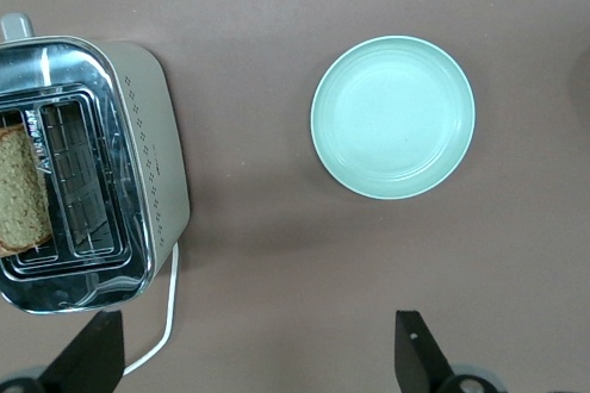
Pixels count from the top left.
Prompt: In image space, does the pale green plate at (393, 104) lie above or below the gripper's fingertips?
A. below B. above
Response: B. above

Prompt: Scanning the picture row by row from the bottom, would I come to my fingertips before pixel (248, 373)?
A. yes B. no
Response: B. no

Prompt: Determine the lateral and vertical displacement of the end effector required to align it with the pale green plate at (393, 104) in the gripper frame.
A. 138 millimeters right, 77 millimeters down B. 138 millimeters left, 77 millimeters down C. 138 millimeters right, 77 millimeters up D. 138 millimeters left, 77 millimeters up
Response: C. 138 millimeters right, 77 millimeters up

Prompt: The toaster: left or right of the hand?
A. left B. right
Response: A. left

